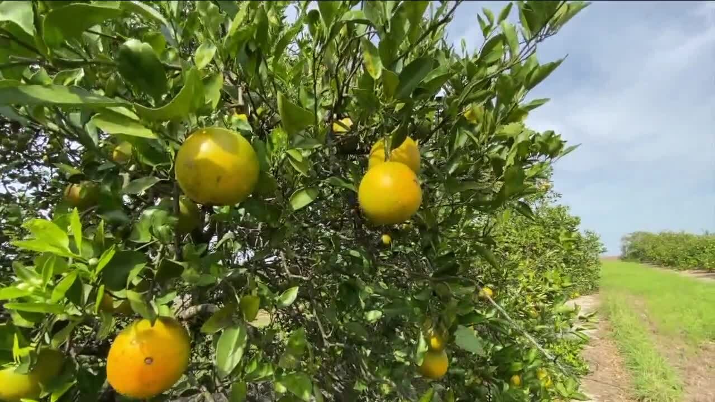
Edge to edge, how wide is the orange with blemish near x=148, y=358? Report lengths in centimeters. Around 6.9cm, I'd say.
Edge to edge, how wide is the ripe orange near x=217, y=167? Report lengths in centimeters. Around 7.4cm, I'd say.
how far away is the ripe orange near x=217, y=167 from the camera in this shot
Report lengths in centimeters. The camera is 51.4cm from the ripe orange near x=217, y=167.
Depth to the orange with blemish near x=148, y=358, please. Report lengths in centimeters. It's 54.9cm away.
